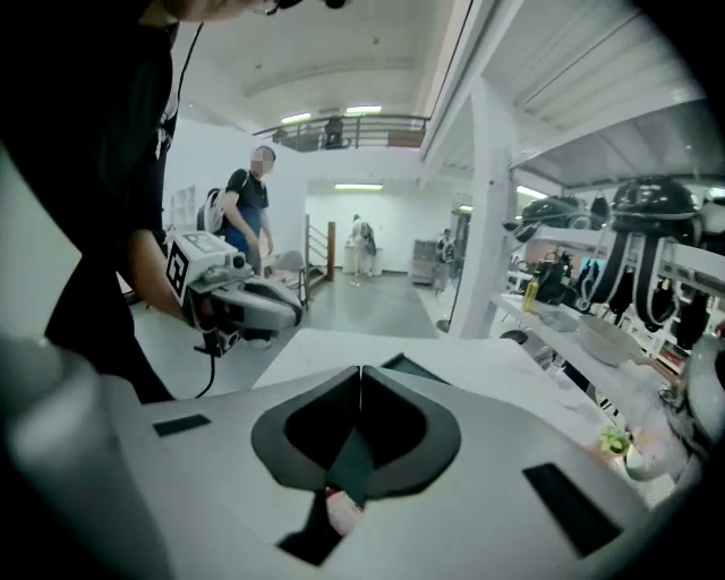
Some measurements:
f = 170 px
farther from lens, the point at column 486, row 272 or the point at column 321, row 275:
point at column 321, row 275
farther from lens, the point at column 488, row 222 or the point at column 401, row 331:
point at column 401, row 331
farther from lens, the point at column 278, row 376 or the point at column 501, row 218:
point at column 501, row 218
spatial distance the point at column 401, row 331 to the point at column 501, row 218 (cm):
167.0
the point at column 416, row 351 depth (from camera) (cm):
41.2
